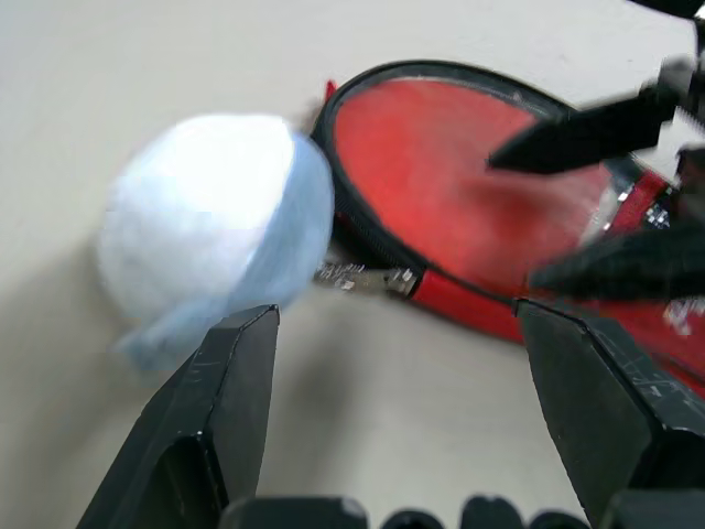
Point 669,273 — depth?
1) 87 mm
2) 123 mm
2)
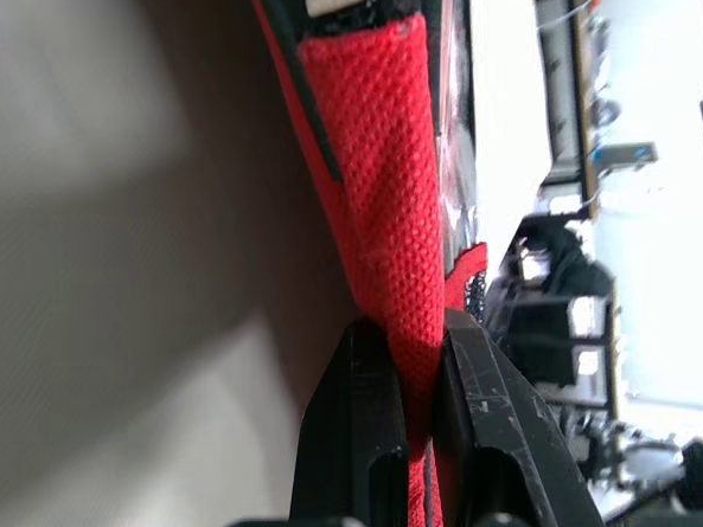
Point 71,37 — depth?
1) 163 mm
2) 36 mm
3) 76 mm
3)
